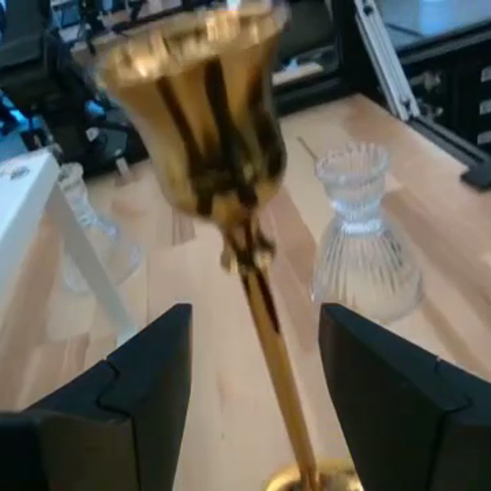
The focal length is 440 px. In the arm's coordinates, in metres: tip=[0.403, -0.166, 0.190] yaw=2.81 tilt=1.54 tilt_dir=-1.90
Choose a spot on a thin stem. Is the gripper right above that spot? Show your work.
Thin stem: pixel (259, 328)
Going straight down, the gripper lands at: (259, 326)
Error right in the picture ≈ 0.000 m
Error up in the picture ≈ 0.002 m
Picture right, in the arm's axes = (cos(yaw), sin(yaw)) = (cos(2.81), sin(2.81)) = (-0.946, 0.326)
Picture up, in the arm's axes = (-sin(yaw), cos(yaw)) = (-0.326, -0.946)
Move = error right × picture right + error up × picture up = 0.000 × (-0.946, 0.326) + 0.002 × (-0.326, -0.946) = (-0.001, -0.002) m
Target = tip + move = (0.403, -0.166) + (-0.001, -0.002) = (0.402, -0.168) m
Distance to move = √((-0.001)² + (-0.002)²) = 0.002 m
Lined up (within 0.02 m)? 0.002 < 0.02, so yes
